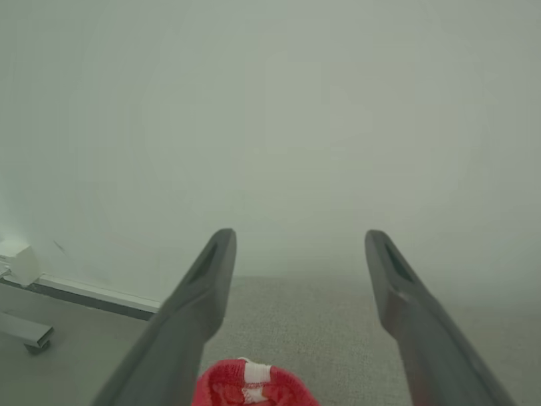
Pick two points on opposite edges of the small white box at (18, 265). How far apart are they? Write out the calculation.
Physical size ≈ 11.7 cm
Edge pixels: (6, 241), (27, 284)
Size in the image = √((27 - 6)² + (284 - 241)²) = 48 px
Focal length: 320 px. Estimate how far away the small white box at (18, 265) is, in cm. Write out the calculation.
Distance = focal length × physical size / size in the image = 320 × 11.7 / 48 = 78.0 cm
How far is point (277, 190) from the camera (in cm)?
49.6
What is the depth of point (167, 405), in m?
0.061
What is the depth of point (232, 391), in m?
0.226
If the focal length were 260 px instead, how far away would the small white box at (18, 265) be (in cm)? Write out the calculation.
Distance = focal length × physical size / size in the image = 260 × 11.7 / 48 = 63.4 cm
